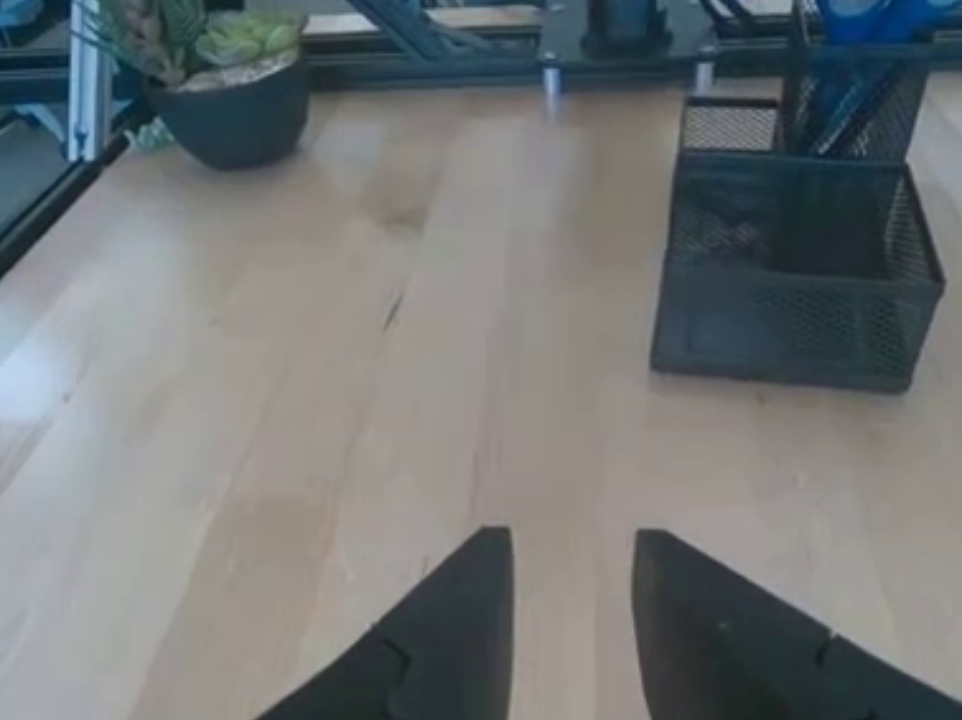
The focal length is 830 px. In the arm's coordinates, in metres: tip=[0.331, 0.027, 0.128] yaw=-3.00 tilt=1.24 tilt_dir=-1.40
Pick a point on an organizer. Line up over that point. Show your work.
Organizer: pixel (795, 227)
Going straight down, the gripper lands: below the image
Offset right in the image ≈ 0.122 m
Offset up in the image ≈ 0.298 m
Image right, in the arm's axes = (cos(yaw), sin(yaw)) = (cos(-3.00), sin(-3.00)) = (-0.990, -0.141)
Image up, in the arm's axes = (-sin(yaw), cos(yaw)) = (0.141, -0.990)
Move = offset right × image right + offset up × image up = 0.122 × (-0.990, -0.141) + 0.298 × (0.141, -0.990) = (-0.079, -0.312) m
Goal = tip + move = (0.331, 0.027) + (-0.079, -0.312) = (0.252, -0.285) m
Length of the move = √((-0.079)² + (-0.312)²) = 0.322 m
Lined up before the move (within 0.02 m)? 0.322 ≥ 0.02, so no
